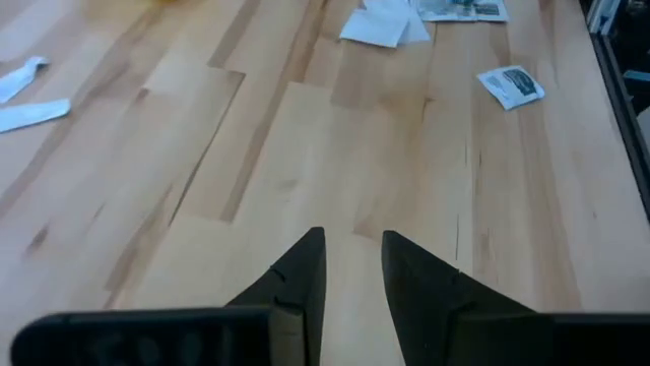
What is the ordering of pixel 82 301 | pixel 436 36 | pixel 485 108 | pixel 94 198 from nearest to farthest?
pixel 82 301
pixel 94 198
pixel 485 108
pixel 436 36

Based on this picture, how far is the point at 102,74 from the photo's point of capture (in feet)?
1.03

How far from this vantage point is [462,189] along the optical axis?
26.7 centimetres

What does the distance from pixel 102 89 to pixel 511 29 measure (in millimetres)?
441

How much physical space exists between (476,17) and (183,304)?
1.385 feet

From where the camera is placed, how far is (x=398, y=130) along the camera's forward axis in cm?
29.5

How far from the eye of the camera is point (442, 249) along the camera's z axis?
0.788 feet

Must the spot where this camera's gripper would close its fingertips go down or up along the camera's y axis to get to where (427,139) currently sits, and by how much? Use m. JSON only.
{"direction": "up", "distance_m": 0.060}

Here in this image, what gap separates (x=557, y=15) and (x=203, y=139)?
0.44 m

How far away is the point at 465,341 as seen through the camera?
0.06m

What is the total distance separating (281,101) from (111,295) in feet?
0.67

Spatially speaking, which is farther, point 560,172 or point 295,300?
point 560,172

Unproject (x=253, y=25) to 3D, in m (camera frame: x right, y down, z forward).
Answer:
(-0.082, -0.177, 0.361)

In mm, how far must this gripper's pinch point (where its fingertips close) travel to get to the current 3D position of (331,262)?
128

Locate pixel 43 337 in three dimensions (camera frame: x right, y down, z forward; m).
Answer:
(-0.031, 0.017, 0.036)

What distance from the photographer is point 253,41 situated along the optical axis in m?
0.35

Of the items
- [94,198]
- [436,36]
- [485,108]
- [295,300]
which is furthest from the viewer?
[436,36]

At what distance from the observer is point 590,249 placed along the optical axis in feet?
0.80

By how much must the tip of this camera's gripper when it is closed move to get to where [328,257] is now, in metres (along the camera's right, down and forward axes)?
(-0.010, 0.032, 0.124)

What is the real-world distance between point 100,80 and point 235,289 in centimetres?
24.5

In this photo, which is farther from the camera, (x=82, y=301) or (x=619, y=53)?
(x=619, y=53)

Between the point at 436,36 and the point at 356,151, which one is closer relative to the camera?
the point at 356,151

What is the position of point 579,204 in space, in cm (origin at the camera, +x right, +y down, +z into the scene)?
(20.4, 1.5, 26.4)

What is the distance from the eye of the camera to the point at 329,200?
0.26 meters

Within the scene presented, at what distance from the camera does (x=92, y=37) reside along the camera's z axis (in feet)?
1.11

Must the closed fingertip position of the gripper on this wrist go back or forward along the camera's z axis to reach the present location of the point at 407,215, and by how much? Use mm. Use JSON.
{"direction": "forward", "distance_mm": 144}

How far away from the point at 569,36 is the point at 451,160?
0.25 metres
